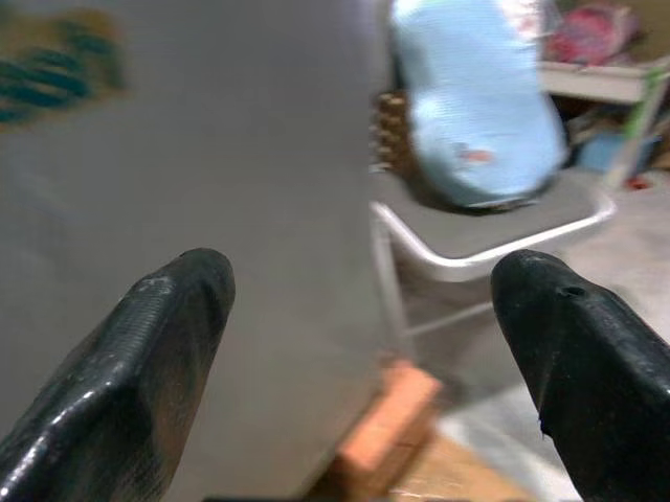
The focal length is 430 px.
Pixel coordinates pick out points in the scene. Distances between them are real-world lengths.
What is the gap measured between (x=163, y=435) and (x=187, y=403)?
1.0 centimetres

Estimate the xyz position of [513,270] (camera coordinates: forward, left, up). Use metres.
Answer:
(0.095, -0.040, -0.004)

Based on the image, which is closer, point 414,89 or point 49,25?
point 49,25

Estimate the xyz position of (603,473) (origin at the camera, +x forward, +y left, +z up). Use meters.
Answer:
(0.066, -0.042, -0.035)

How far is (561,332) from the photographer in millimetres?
75

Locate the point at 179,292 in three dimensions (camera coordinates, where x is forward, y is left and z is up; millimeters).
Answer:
(75, 27, -7)

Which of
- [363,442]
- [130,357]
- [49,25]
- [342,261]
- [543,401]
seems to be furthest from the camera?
[363,442]

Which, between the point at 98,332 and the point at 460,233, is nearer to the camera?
the point at 98,332

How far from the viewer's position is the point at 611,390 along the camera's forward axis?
6.3 centimetres

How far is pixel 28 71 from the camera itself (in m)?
0.20

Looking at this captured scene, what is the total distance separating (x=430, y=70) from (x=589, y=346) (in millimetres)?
772

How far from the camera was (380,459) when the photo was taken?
2.218ft

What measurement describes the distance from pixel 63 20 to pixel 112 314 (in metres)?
0.20

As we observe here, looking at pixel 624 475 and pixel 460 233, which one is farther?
pixel 460 233

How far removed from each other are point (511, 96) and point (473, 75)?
8.6 cm

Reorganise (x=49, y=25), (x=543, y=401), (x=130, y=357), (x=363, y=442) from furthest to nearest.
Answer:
(x=363, y=442) → (x=49, y=25) → (x=543, y=401) → (x=130, y=357)

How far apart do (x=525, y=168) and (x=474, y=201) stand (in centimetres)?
11.7

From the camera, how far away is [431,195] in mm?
845

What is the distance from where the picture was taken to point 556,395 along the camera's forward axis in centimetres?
7.7

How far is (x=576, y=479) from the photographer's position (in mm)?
73

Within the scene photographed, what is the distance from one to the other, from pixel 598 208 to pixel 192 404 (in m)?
0.87

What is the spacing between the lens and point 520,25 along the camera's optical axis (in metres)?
0.79

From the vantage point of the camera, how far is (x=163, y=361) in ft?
0.22
